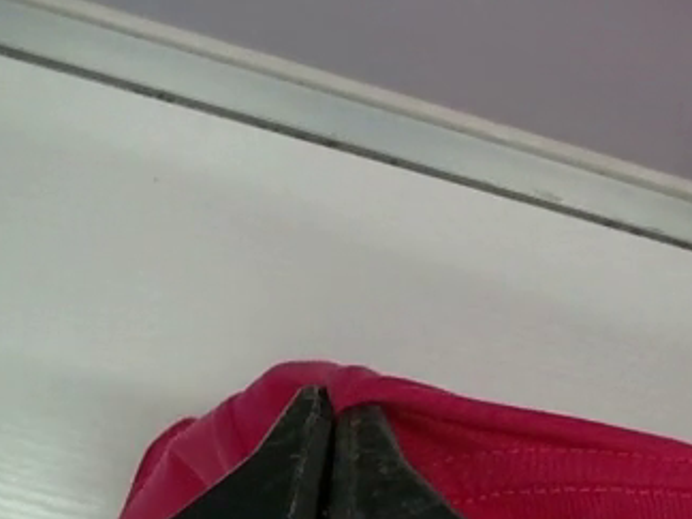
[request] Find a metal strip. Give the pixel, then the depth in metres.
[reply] (323, 101), 0.367 m
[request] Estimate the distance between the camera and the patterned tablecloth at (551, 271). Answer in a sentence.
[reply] This image doesn't seem to have a patterned tablecloth in it.
